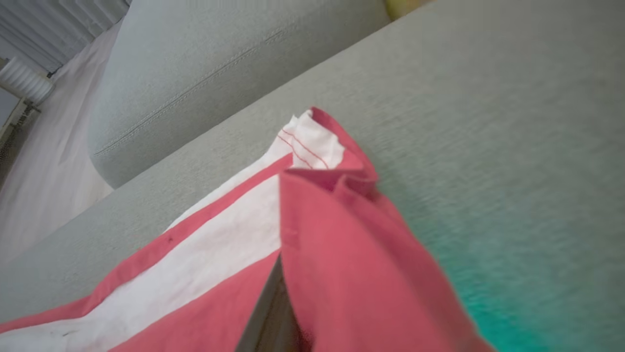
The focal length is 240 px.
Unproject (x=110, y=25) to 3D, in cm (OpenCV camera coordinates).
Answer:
(-232.9, -195.0, 261.6)

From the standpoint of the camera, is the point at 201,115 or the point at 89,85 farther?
the point at 89,85

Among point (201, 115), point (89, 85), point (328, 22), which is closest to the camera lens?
point (328, 22)

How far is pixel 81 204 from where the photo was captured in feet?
3.522

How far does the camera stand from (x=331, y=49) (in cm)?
33.4

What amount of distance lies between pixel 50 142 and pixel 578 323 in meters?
2.719

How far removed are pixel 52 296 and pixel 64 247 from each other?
0.169 ft

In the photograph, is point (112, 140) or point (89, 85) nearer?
point (112, 140)

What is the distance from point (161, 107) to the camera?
1.115 feet

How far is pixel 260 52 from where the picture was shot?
0.328 m

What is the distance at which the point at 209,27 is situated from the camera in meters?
0.352

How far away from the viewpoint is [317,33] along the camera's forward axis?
320 mm

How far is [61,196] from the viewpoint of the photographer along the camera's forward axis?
1220 mm

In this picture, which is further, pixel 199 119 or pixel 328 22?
pixel 199 119

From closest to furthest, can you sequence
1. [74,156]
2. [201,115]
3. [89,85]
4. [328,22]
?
[328,22]
[201,115]
[74,156]
[89,85]

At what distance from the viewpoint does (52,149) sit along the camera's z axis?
5.356 ft

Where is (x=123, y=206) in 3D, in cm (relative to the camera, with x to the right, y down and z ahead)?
(-17.4, 1.0, 21.6)

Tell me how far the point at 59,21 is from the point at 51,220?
2812mm

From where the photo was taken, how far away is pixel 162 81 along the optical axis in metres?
0.355

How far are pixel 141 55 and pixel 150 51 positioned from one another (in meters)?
0.028

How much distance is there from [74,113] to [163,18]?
2.063 meters

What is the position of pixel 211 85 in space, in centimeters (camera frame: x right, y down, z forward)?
(-14.3, -15.5, 33.4)

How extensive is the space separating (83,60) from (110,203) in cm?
367.2
